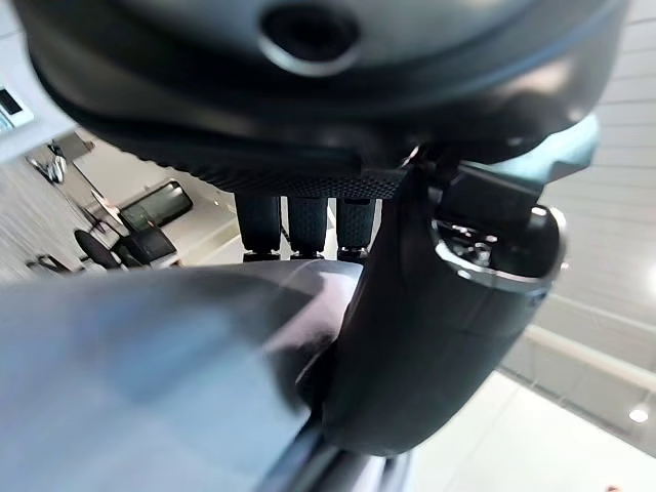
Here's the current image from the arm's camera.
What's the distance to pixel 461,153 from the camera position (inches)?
2.8 inches.
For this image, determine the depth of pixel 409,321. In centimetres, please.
7.4 centimetres.
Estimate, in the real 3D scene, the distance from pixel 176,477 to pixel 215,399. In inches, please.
0.8 inches.
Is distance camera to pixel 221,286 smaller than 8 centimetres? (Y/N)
N.
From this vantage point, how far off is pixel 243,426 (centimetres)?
9.6 centimetres.
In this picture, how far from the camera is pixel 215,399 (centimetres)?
9.6 centimetres.
